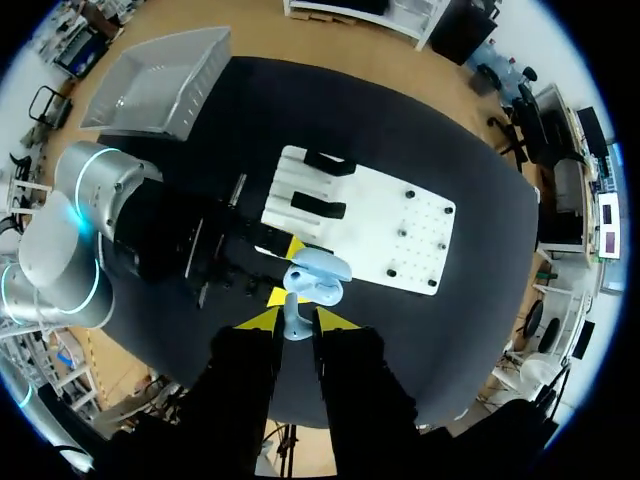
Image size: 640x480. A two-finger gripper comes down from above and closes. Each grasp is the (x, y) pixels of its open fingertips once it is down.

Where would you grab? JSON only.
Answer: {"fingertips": [[323, 180], [331, 154]]}

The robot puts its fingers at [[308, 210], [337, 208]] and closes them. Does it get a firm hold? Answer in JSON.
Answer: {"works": false, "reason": "too_narrow"}

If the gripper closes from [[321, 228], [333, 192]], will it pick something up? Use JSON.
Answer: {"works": true}

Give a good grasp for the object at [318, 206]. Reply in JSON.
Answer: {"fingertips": [[312, 222], [321, 192]]}

